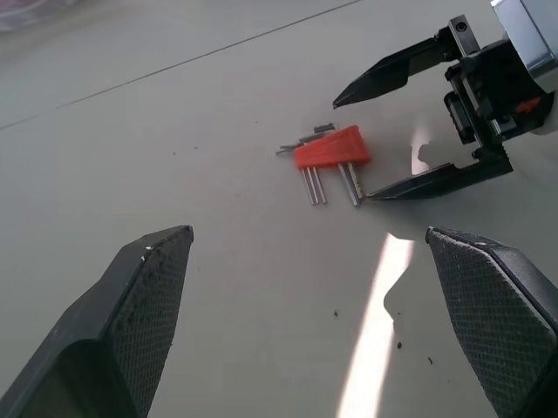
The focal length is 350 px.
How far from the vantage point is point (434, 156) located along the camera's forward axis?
234 mm

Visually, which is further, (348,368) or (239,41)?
(239,41)

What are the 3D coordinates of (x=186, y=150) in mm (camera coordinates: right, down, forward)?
(-68, -44, 255)

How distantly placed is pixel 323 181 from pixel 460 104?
0.09 metres

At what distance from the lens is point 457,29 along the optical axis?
7.44 inches

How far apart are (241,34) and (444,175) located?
0.24 metres

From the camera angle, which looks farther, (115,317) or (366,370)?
(366,370)

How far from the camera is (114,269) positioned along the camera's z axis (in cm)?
6.9

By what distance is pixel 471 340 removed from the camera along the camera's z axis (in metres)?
0.08

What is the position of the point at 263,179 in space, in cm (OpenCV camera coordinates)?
(-1.0, -2.0, 23.5)

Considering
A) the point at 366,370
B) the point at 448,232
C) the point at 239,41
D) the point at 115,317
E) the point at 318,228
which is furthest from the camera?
the point at 239,41

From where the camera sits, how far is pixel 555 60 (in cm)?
13.0

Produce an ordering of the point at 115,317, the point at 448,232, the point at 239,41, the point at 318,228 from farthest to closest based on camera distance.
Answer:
the point at 239,41 > the point at 318,228 > the point at 448,232 > the point at 115,317

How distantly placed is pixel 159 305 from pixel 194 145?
0.20 meters

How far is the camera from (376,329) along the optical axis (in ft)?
0.58

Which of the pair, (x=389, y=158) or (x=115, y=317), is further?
(x=389, y=158)

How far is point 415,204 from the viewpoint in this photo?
216 mm

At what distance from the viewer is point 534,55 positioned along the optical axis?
13.5 cm

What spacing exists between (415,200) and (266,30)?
0.22 meters

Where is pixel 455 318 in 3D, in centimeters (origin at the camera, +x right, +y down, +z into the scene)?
(4.6, 2.8, 8.8)

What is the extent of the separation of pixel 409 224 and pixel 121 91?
25.8 cm

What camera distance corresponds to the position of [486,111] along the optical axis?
0.18m

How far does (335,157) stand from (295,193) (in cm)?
3.8
